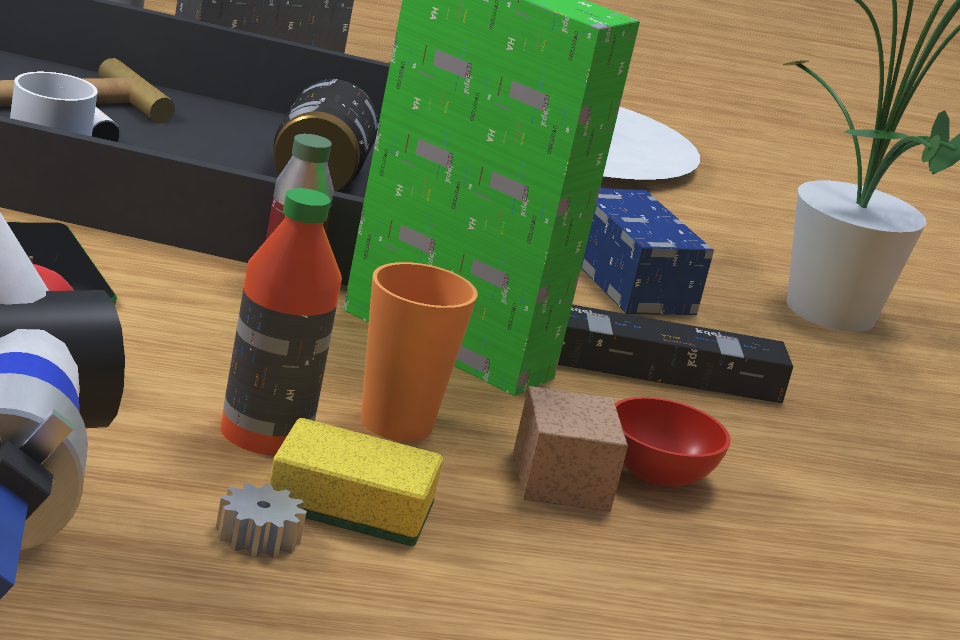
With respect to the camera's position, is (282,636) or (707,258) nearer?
(282,636)

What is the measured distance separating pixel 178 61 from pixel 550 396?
0.757 m

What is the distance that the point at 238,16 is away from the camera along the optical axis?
2111 mm

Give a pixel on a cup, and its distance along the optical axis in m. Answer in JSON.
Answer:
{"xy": [412, 346], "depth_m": 1.430}

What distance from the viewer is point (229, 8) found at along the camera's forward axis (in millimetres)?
2101

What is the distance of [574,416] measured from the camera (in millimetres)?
1438

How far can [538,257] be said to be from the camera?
1.533 meters

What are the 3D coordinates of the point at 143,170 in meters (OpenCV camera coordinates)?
(-0.276, -0.123, 1.684)

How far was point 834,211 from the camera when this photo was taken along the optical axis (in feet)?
5.915

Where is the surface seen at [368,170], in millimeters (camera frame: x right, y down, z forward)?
(-107, -143, 1962)

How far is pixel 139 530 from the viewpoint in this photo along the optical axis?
1286mm

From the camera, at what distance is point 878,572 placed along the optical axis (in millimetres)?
1433

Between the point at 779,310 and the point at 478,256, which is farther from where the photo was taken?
the point at 779,310

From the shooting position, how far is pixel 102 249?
1.673 m

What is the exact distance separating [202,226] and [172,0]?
2.400 ft

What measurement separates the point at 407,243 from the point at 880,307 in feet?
1.584

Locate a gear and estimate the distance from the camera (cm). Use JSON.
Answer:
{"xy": [260, 520], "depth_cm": 128.2}

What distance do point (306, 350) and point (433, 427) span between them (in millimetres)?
154

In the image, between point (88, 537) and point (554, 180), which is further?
point (554, 180)
